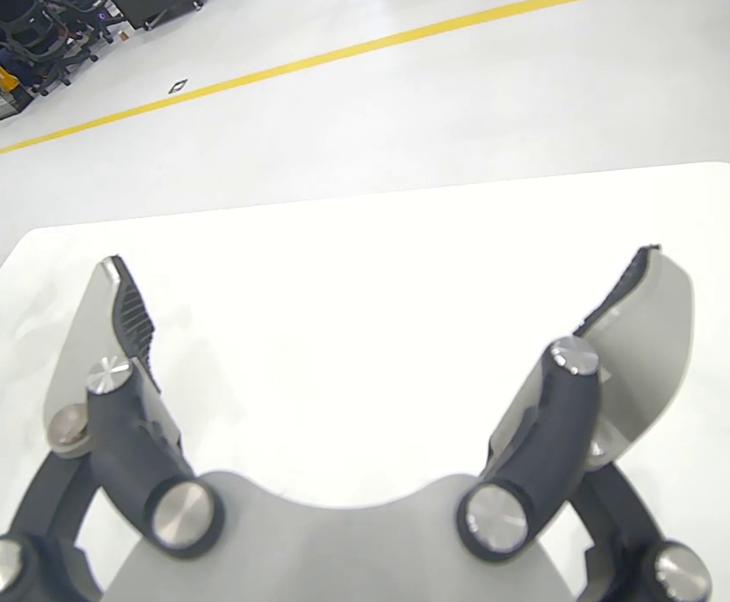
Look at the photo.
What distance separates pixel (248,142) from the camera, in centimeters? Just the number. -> 164.1
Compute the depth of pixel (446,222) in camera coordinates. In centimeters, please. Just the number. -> 38.7
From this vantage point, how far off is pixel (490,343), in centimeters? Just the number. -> 32.6
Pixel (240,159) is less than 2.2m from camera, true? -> yes
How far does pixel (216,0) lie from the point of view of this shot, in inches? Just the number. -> 105.7
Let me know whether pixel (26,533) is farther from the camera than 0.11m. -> no
